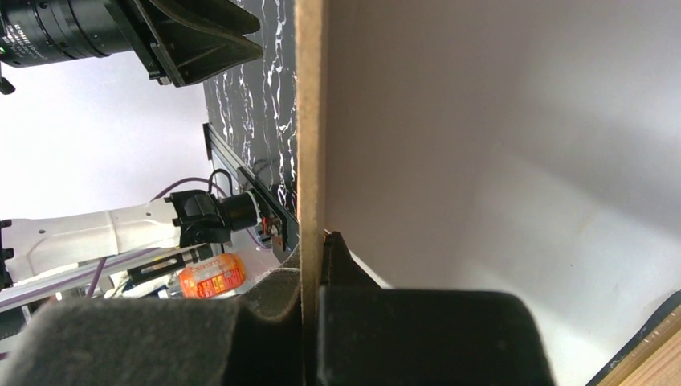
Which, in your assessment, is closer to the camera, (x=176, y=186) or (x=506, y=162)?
(x=506, y=162)

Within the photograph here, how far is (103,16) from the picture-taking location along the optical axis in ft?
0.88

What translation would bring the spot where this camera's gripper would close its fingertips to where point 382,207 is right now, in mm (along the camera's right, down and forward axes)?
(44, -8, 152)

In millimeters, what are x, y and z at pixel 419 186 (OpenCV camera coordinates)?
(58, -7, 260)

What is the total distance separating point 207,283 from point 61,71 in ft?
1.75

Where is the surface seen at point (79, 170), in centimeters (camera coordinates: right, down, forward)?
(-53.6, -5.3, 70.6)

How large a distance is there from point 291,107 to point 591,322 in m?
0.35

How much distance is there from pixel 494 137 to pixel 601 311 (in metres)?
0.11

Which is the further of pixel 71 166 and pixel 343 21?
pixel 71 166

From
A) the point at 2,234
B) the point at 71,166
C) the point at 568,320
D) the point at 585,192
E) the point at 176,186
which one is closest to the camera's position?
the point at 585,192

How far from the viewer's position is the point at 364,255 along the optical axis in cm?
34.0

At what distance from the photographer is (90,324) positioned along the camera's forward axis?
0.03 m

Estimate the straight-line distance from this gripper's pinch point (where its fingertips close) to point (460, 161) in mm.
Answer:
120

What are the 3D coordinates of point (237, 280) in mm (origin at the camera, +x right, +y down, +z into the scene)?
(-271, 218, 906)

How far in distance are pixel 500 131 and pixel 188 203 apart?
0.48 metres

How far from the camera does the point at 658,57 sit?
13.7 centimetres

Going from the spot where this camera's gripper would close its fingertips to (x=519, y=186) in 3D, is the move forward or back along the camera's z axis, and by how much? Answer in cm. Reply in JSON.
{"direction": "forward", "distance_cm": 5.4}

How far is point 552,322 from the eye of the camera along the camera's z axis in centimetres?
20.6

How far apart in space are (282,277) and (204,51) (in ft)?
0.92

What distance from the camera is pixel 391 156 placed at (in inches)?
10.86

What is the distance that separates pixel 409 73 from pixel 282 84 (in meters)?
0.23

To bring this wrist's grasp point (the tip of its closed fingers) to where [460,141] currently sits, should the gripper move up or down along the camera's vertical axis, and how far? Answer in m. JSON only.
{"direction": "up", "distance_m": 0.053}

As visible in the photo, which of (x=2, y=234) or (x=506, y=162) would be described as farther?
(x=2, y=234)

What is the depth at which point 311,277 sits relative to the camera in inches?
3.44

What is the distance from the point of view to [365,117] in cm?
29.0

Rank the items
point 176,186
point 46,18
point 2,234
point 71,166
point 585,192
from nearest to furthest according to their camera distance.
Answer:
point 585,192
point 46,18
point 2,234
point 71,166
point 176,186

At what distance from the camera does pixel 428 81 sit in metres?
0.23
